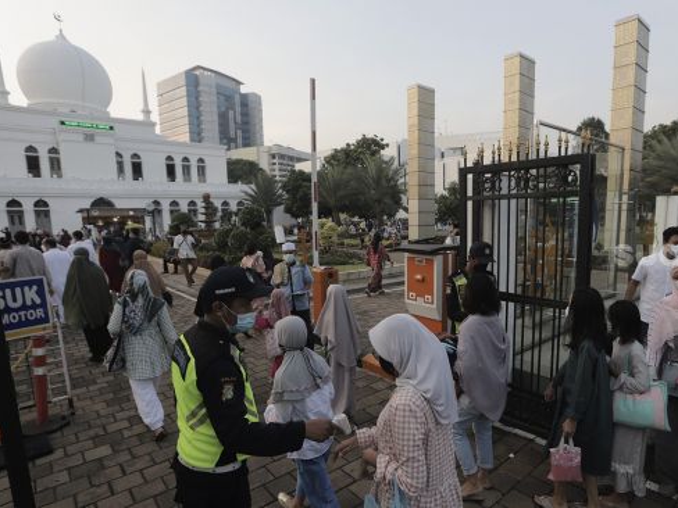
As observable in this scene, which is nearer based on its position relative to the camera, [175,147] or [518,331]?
[518,331]

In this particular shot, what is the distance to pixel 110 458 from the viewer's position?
170 inches

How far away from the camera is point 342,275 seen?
43.4 feet

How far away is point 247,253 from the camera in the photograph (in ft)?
26.3

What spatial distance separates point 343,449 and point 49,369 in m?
6.35

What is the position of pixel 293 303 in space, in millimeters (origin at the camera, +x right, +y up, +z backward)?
(-668, -760, -6582)

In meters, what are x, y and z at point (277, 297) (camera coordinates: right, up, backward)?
(-0.85, -0.62, -6.10)

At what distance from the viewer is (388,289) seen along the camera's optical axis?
1207 cm

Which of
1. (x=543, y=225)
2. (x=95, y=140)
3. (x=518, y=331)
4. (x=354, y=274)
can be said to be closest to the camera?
(x=543, y=225)

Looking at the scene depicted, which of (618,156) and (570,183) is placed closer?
(570,183)

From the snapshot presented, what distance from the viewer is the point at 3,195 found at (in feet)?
113

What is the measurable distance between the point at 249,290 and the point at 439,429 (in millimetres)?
1217

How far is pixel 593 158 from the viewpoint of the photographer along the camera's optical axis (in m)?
3.33

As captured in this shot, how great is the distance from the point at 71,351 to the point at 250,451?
6.99 m

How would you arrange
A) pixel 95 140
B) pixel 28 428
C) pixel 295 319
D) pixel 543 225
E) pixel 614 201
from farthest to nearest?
pixel 95 140 > pixel 614 201 > pixel 28 428 > pixel 543 225 > pixel 295 319

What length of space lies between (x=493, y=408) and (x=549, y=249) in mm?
4389

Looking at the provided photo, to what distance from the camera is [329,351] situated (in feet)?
15.0

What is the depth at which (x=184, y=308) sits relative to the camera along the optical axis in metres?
10.5

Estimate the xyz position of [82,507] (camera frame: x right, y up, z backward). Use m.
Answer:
(-2.06, -2.06, -3.66)

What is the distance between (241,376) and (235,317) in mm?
315

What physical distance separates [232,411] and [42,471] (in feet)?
10.8

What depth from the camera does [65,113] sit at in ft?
130

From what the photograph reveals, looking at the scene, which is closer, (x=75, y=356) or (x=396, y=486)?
(x=396, y=486)
